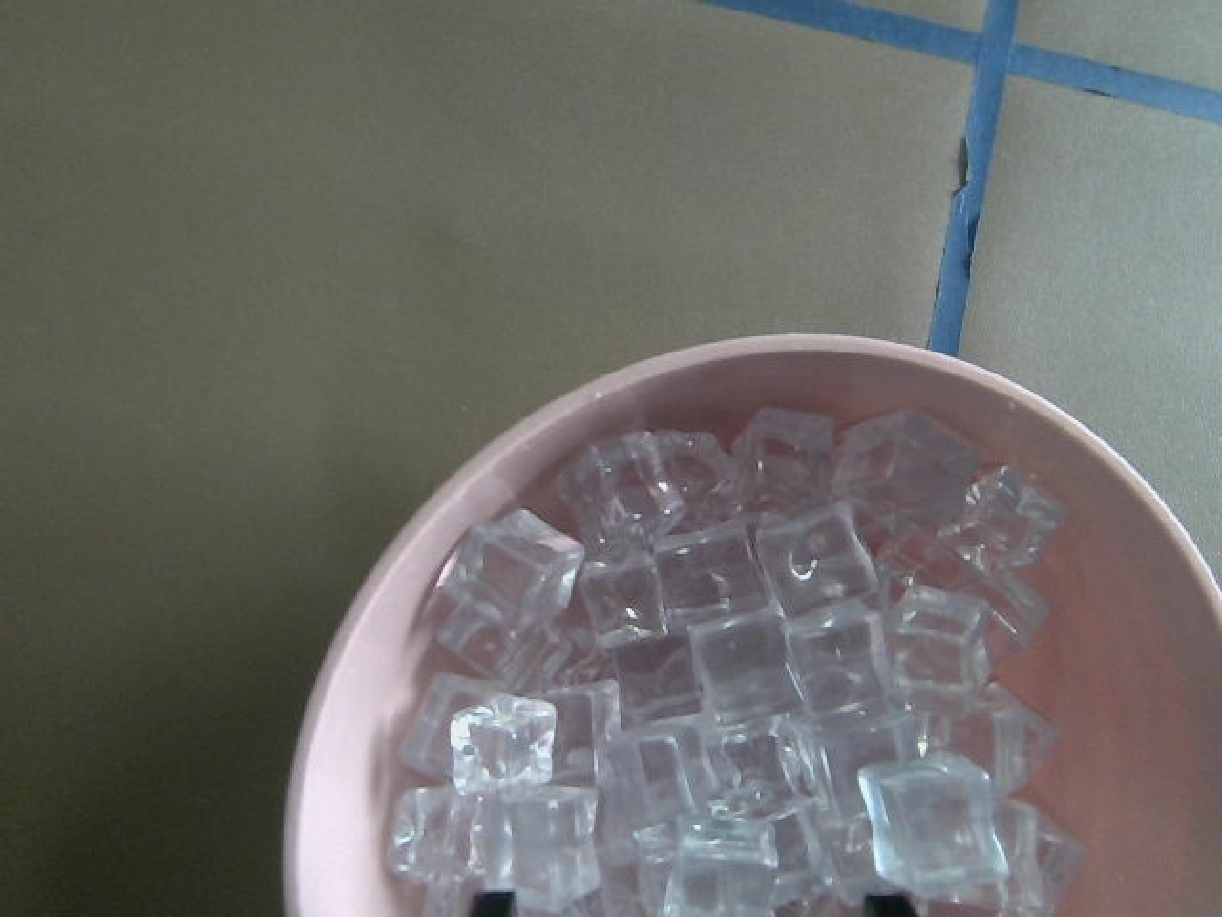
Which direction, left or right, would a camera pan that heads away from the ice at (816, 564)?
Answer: left
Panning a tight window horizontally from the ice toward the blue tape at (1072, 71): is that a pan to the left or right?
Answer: right
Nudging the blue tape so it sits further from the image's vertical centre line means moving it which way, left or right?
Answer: right
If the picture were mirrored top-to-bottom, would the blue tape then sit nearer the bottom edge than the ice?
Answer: yes
